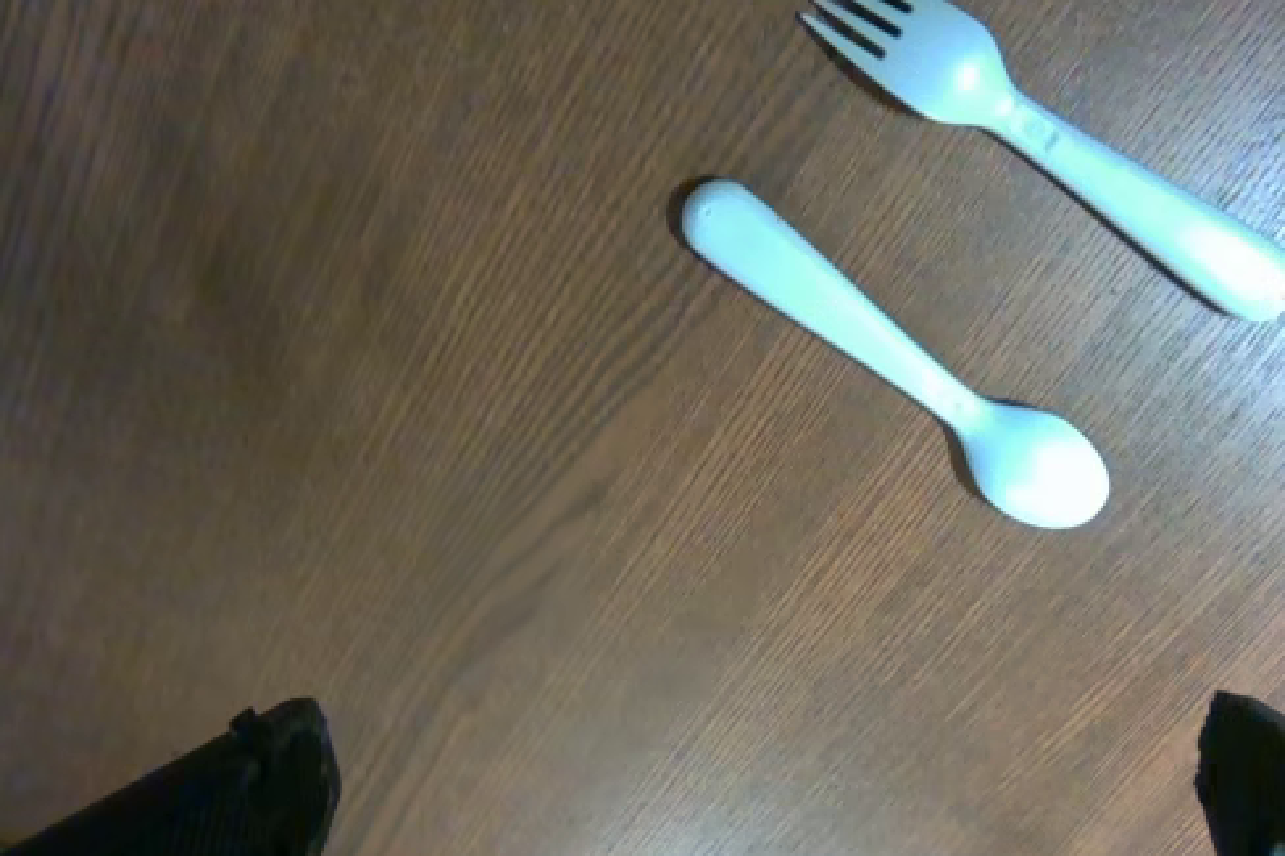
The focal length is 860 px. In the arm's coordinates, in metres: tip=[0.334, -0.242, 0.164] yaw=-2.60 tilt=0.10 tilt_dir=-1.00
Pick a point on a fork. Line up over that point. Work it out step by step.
Fork: pixel (1057, 143)
Where the gripper would land: (750, 363)
Gap right in the picture: about 0.083 m
Gap up in the picture: about 0.064 m
Picture right, in the arm's axes = (cos(yaw), sin(yaw)) = (cos(-2.60), sin(-2.60)) = (-0.857, -0.516)
Picture up, in the arm's axes = (-sin(yaw), cos(yaw)) = (0.516, -0.857)
Move = gap right * picture right + gap up * picture up = 0.083 * (-0.857, -0.516) + 0.064 * (0.516, -0.857) = (-0.038, -0.098) m
Target = tip + move = (0.334, -0.242) + (-0.038, -0.098) = (0.296, -0.340) m
Length of the move = sqrt((-0.038)^2 + (-0.098)^2) = 0.105 m
Already lined up (within 0.02 m)? 0.105 >= 0.02, so no
